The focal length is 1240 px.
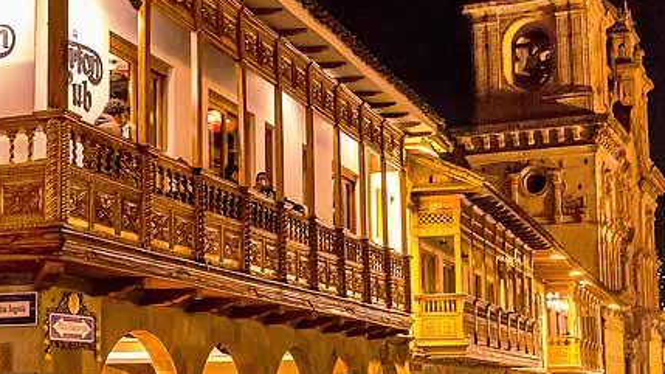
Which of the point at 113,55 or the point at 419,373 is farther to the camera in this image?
the point at 419,373

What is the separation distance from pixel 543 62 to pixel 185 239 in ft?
170

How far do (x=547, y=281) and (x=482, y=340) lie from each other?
1720 centimetres

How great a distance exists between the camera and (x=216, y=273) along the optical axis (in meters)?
14.6

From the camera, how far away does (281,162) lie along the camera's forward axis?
1750cm

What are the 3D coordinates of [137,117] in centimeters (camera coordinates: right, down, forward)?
(-228, -82, 1441)

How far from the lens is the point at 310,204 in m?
18.8

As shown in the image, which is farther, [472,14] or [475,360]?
[472,14]

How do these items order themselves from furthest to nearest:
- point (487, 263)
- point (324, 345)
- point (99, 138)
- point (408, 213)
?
point (487, 263)
point (408, 213)
point (324, 345)
point (99, 138)

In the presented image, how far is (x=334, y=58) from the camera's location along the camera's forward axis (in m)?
19.5

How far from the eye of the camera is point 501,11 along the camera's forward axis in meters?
65.3

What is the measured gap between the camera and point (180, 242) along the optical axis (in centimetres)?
1405

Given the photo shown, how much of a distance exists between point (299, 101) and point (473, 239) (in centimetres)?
1248

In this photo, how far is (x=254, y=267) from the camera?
15.9m

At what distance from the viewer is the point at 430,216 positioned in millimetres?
25382

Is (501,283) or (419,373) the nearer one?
(419,373)

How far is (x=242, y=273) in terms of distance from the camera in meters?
15.4

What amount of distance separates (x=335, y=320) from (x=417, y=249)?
658cm

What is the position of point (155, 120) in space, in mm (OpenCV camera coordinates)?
(-2219, -844, 15529)

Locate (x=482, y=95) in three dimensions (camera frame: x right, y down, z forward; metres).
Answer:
(7.50, -4.57, 64.27)

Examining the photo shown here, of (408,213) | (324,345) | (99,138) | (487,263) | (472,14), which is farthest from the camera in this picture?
(472,14)

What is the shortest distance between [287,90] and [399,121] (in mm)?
5709

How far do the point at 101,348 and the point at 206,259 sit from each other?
6.28ft
